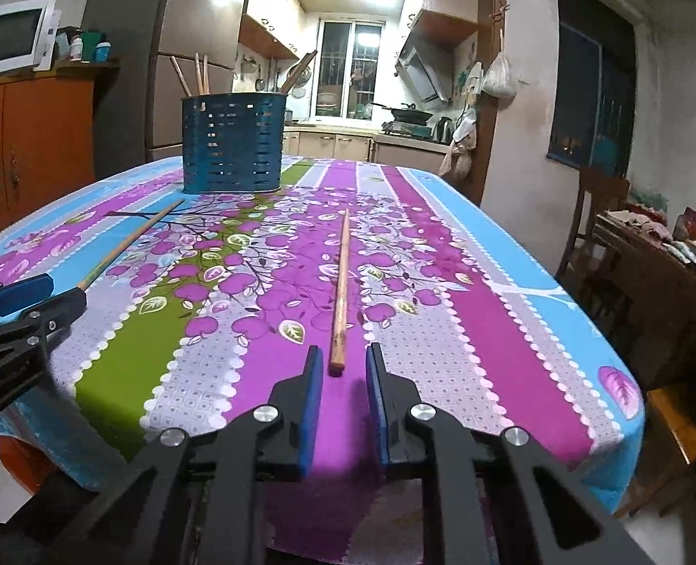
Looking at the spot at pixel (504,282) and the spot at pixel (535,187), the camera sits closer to the spot at pixel (504,282).
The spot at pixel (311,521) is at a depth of 86mm.
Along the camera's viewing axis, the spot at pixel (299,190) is 423mm out.
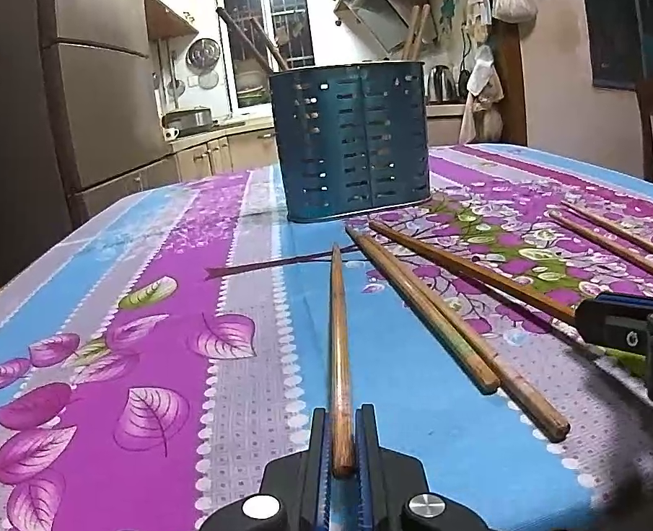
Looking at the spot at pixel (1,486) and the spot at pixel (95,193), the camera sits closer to the spot at pixel (1,486).
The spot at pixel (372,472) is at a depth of 89mm.
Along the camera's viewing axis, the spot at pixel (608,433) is 123mm out.
